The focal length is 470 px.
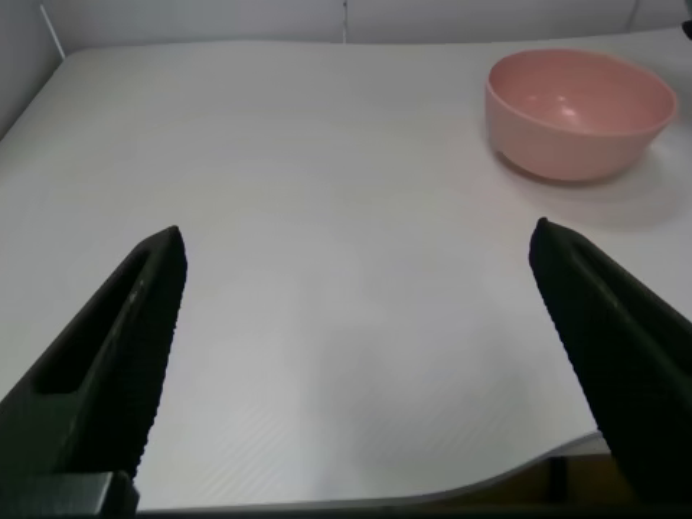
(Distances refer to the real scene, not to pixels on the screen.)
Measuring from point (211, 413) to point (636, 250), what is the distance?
0.325 m

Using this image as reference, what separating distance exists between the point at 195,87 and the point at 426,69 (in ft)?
0.902

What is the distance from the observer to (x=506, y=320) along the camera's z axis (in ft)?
1.021

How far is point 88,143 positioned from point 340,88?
0.903 feet

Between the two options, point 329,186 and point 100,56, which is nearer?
point 329,186

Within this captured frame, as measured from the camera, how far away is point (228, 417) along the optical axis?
0.852 feet

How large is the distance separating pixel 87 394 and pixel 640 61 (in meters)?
0.707

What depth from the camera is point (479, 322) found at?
310 mm

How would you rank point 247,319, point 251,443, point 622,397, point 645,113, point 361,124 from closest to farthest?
point 622,397
point 251,443
point 247,319
point 645,113
point 361,124

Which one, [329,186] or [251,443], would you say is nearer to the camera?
[251,443]

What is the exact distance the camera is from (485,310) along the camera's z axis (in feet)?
1.038

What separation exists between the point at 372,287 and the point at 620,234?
0.668 ft

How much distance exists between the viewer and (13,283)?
1.058ft

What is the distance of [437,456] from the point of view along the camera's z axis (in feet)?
0.818

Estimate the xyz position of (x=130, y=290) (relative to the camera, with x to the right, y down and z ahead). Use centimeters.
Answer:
(-4.3, 0.6, 8.9)

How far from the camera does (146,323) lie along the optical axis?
0.089 metres

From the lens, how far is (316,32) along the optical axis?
622 millimetres

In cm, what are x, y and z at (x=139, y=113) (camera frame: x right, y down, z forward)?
(-22.3, -15.8, 48.8)

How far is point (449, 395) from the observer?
27.4 centimetres

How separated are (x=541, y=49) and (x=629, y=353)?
42.4cm

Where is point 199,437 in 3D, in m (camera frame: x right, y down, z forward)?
(-0.081, 0.098, 0.251)

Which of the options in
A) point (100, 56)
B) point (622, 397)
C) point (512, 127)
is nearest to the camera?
point (622, 397)

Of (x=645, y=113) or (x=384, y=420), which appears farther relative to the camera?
(x=645, y=113)
